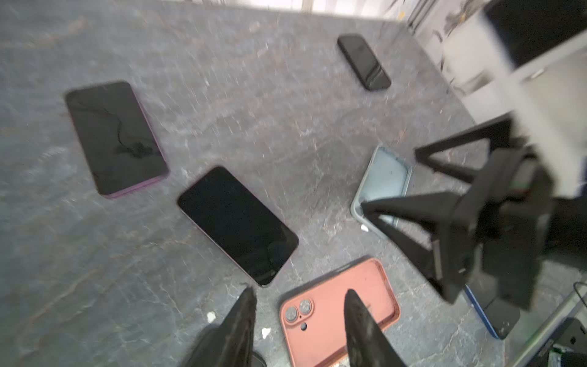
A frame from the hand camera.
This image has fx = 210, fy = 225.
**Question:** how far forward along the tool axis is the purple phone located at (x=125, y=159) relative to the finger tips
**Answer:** Approx. 16.9 cm.

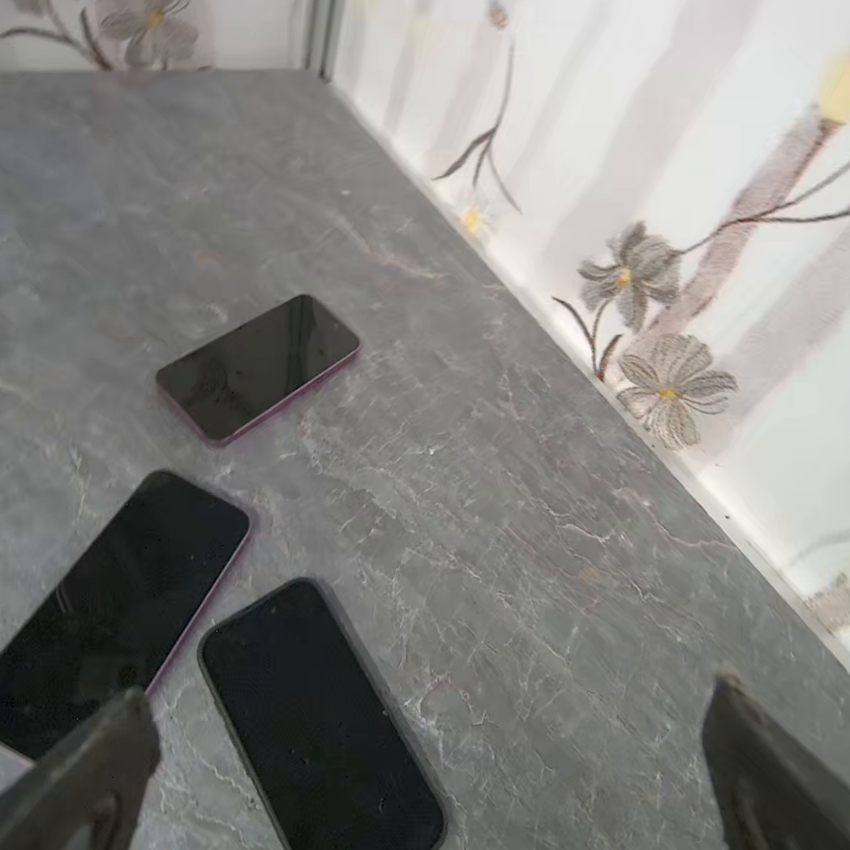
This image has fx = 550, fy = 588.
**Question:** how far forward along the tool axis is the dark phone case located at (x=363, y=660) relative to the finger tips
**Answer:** Approx. 16.5 cm.

